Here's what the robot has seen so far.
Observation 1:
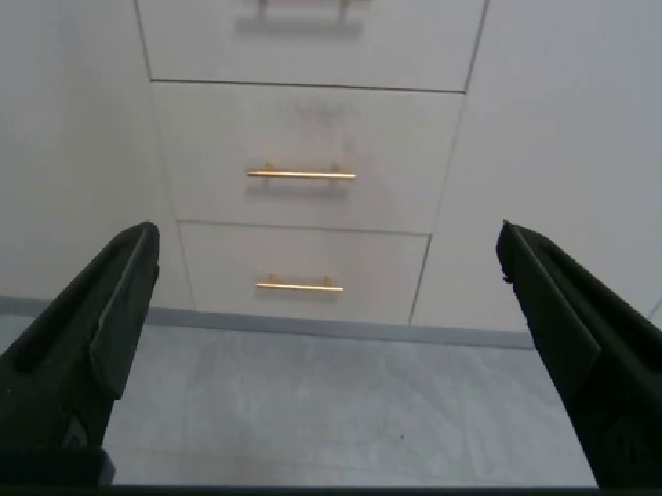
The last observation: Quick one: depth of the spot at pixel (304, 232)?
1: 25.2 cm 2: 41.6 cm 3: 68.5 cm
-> 3
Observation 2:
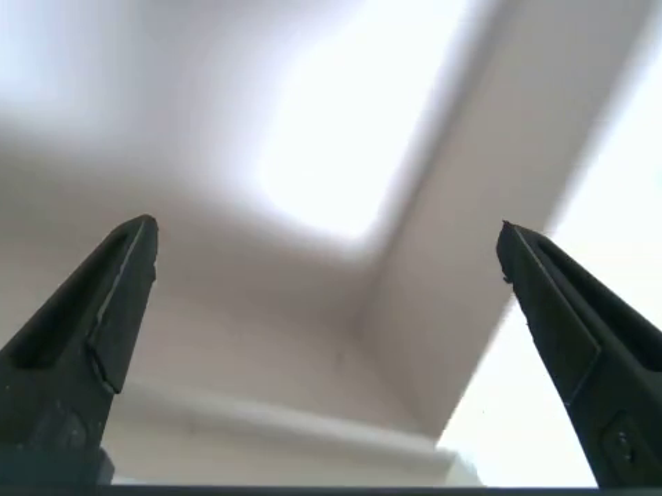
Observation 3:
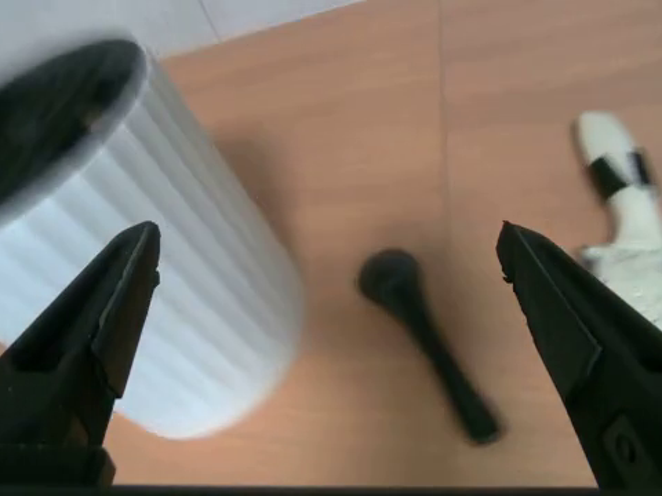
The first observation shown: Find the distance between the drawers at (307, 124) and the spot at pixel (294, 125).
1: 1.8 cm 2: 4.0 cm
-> 1
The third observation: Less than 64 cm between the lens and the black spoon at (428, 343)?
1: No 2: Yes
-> 2
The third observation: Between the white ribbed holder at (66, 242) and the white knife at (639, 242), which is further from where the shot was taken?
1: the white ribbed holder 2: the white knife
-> 2
